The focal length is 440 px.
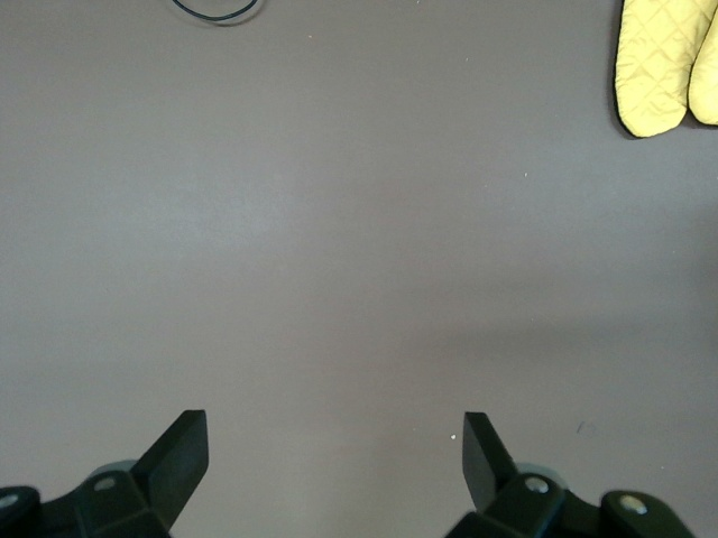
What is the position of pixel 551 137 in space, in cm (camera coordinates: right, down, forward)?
(26.5, -19.2, 60.7)

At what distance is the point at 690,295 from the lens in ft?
2.05

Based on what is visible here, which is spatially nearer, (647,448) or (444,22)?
(444,22)

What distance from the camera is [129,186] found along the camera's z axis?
61.4 centimetres

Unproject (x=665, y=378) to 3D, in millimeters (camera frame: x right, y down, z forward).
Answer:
(446, 154, 634)

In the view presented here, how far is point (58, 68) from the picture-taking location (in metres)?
0.60

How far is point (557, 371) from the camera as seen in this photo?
0.63 m

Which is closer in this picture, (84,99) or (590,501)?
(84,99)

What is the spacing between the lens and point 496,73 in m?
0.60

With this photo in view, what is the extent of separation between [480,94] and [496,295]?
28.3cm

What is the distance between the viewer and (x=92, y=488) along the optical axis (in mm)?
103

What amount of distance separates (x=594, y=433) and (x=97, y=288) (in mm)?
760

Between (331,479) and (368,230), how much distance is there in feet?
1.23

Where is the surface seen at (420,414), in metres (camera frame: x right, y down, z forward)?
(0.085, 0.206, 0.638)

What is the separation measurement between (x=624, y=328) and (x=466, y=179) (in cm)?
31.7

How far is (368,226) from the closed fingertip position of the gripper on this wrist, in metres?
0.47

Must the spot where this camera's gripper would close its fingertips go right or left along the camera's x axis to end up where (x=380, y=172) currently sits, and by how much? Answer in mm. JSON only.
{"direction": "right", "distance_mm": 36}

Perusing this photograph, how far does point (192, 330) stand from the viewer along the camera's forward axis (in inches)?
24.77

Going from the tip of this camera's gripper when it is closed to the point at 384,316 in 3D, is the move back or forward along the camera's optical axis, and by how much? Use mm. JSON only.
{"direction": "forward", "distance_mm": 462}

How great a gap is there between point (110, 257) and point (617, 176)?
2.404ft

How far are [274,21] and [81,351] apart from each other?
1.796 ft

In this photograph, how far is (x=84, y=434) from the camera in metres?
0.64

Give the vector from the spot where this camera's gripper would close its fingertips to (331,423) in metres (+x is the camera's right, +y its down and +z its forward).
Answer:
(-0.035, 0.158, 0.475)

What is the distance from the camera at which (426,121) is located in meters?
0.61
